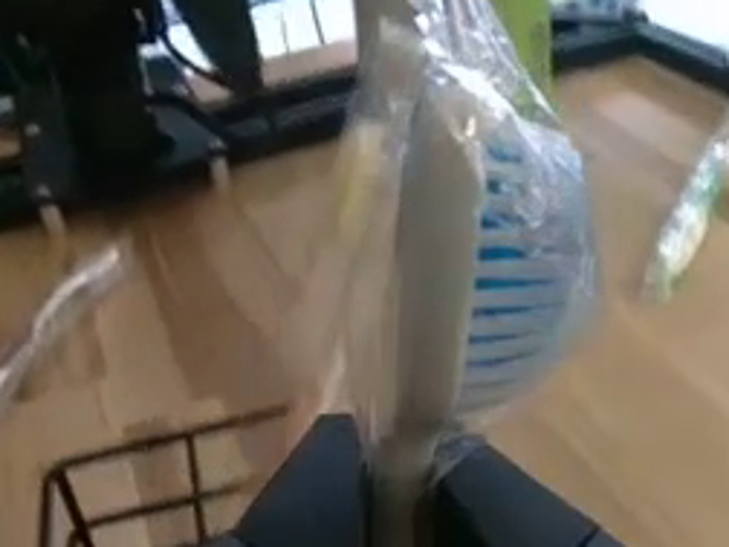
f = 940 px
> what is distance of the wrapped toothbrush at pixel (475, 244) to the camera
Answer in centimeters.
8.1 centimeters from the camera.
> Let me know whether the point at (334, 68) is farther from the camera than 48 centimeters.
yes
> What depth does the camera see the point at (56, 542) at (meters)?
Roughly 0.343 meters from the viewpoint.
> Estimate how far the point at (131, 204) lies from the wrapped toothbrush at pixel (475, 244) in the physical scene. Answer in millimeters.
It comes to 515 millimeters.
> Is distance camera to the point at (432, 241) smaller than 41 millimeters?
no
